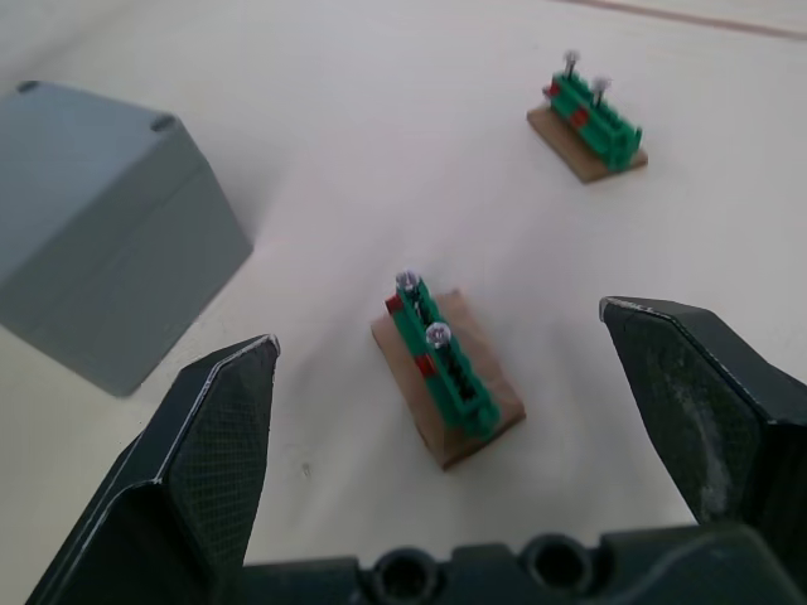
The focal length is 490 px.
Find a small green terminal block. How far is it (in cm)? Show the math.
Pixel: (467, 406)
Edges: (396, 287), (485, 438)
Size in pixels = √((485 − 396)² + (438 − 287)²) = 175 px
Physical size ≈ 4.5 cm
Depth = focal length × physical size ÷ size in pixels = 490 × 4.5 ÷ 175 = 12.6 cm
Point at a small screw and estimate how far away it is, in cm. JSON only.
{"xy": [438, 333], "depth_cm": 12.3}
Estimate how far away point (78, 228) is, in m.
0.114
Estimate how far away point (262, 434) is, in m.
0.091
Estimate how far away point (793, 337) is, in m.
0.137
